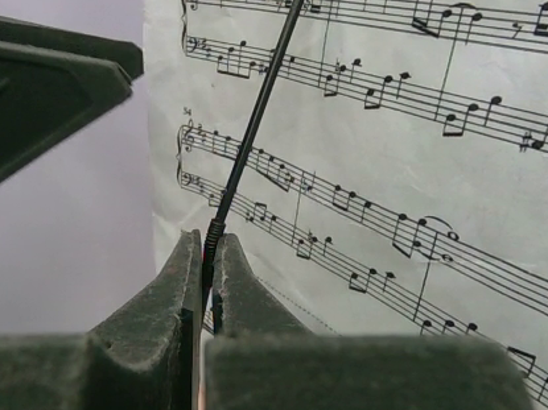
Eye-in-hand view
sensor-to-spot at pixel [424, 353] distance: 35 mm
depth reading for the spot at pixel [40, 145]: 154 mm
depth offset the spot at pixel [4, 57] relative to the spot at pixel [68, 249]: -498 mm
